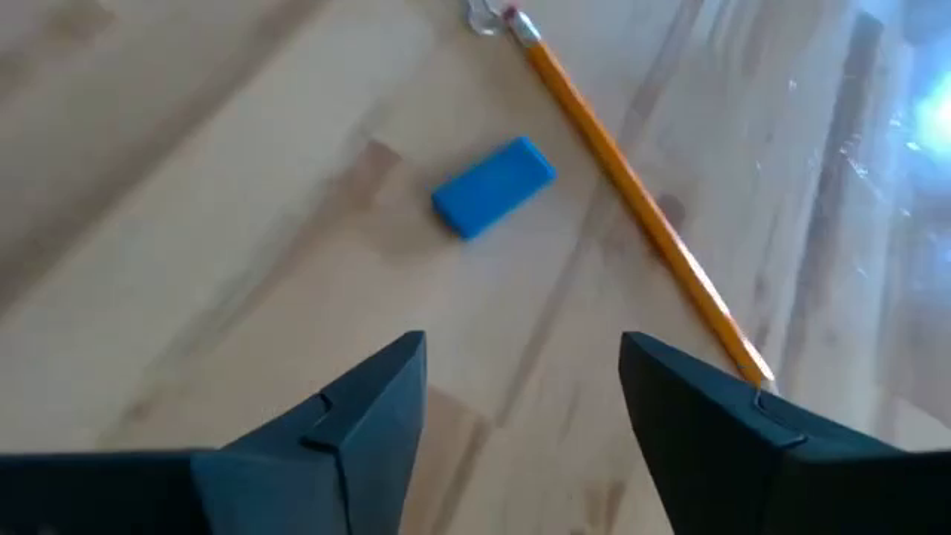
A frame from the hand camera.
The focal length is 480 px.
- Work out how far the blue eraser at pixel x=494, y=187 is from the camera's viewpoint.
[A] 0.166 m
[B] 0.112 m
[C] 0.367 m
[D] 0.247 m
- A
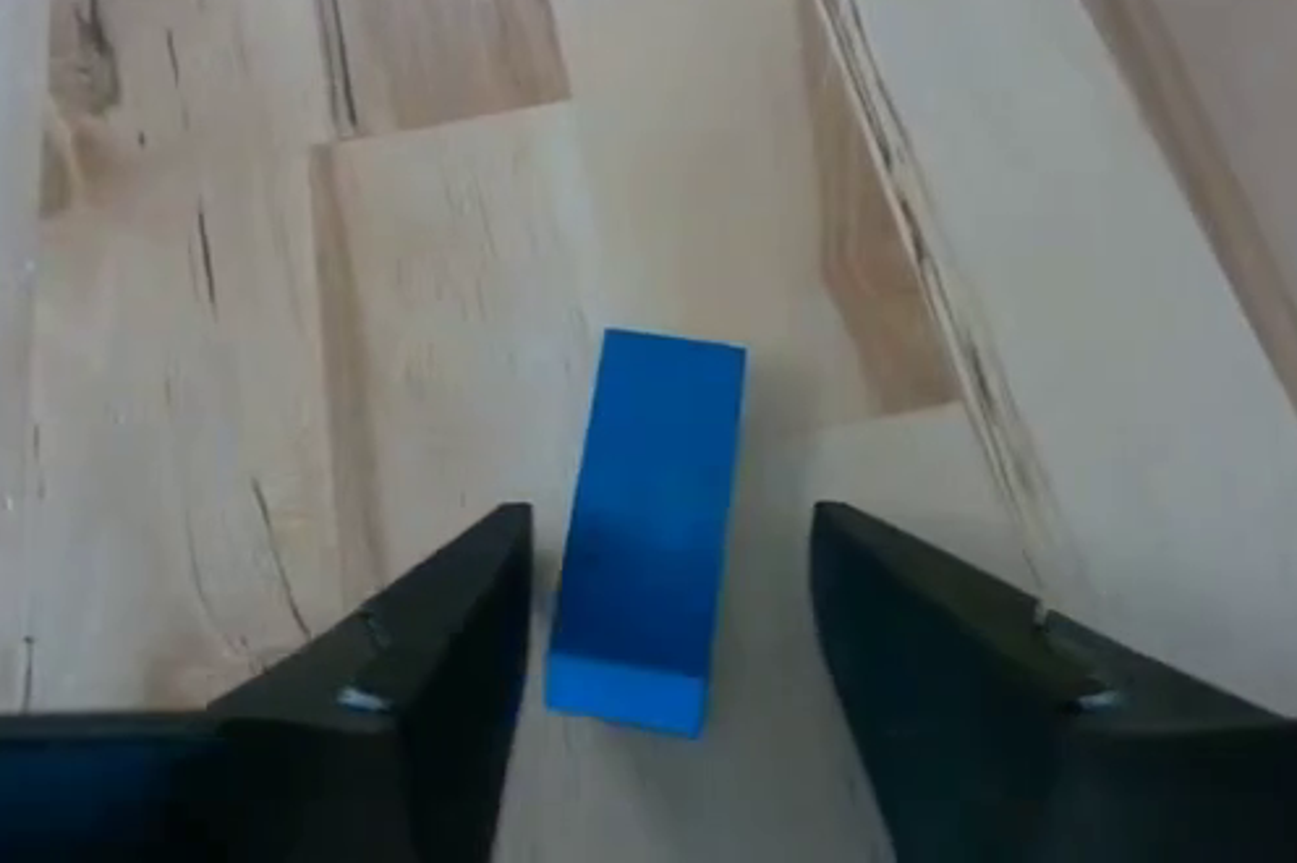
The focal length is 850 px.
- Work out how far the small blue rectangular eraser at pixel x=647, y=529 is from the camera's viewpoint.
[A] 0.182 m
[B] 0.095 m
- B
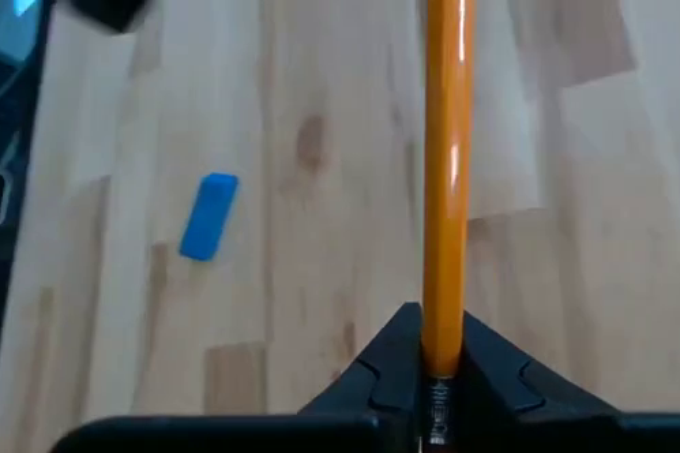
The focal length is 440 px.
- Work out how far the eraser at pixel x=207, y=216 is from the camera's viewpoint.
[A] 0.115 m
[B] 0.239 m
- B
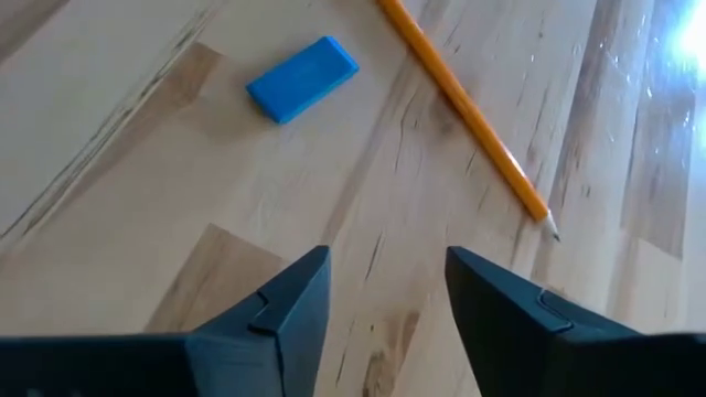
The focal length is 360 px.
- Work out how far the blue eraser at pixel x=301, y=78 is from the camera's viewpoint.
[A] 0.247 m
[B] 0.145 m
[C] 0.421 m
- B
